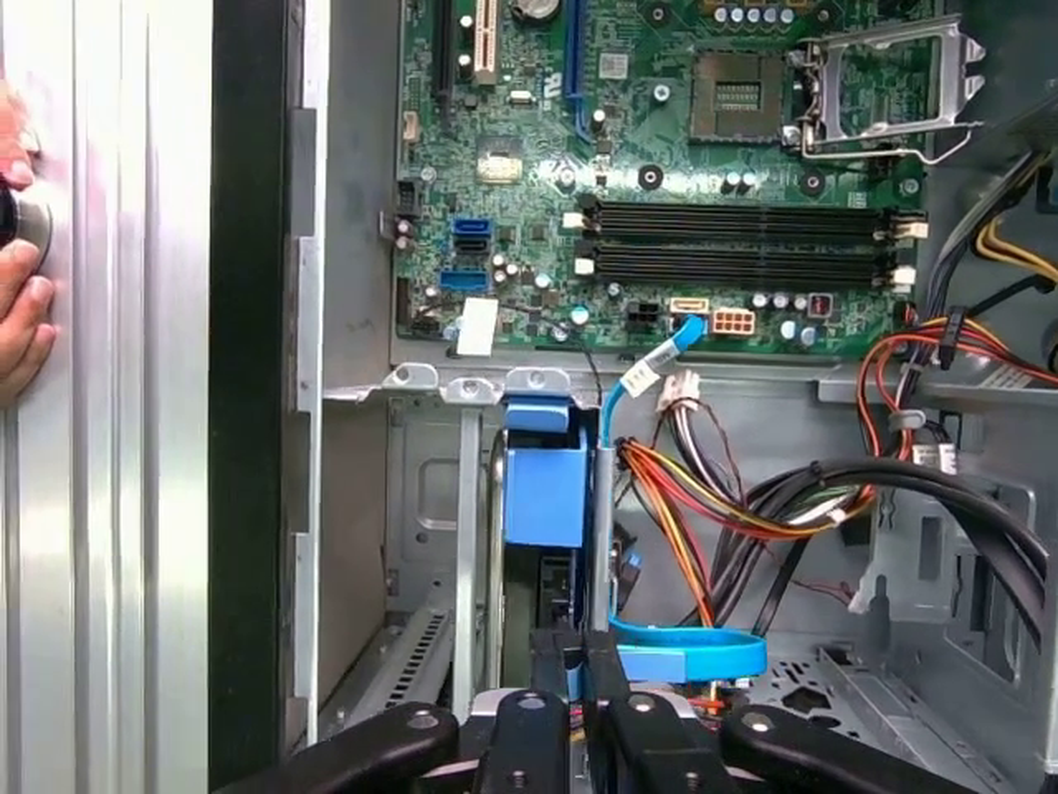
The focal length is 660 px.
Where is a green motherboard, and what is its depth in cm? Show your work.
Pixel: (612, 161)
Endpoints: (398, 169), (924, 179)
Size in the image = sqrt((924 - 398)^2 + (179 - 169)^2) = 526 px
Physical size ≈ 24.7 cm
Distance from the camera = focal length * physical size / size in the image = 660 * 24.7 / 526 = 31.0 cm
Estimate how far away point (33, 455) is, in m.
0.352
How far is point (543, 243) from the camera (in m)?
0.312
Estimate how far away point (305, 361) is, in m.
0.168
